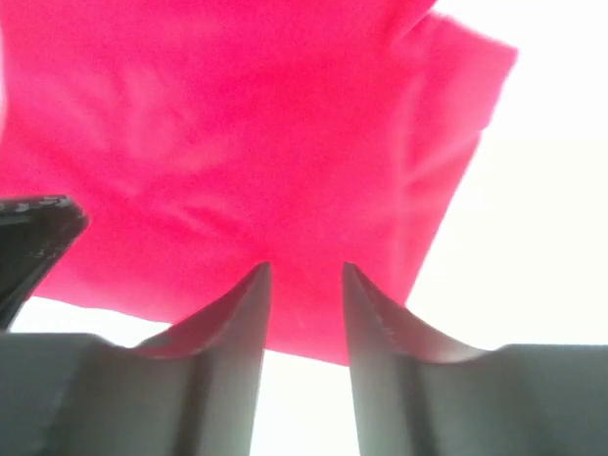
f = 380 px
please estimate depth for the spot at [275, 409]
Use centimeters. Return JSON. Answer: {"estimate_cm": 26.5}
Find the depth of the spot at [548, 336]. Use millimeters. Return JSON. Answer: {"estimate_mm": 238}
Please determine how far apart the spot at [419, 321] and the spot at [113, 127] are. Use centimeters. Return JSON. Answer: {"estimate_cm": 19.4}
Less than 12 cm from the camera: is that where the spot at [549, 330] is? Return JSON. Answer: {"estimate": false}
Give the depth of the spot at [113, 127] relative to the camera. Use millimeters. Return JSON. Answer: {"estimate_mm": 207}
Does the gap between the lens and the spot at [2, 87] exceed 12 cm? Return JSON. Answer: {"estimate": true}
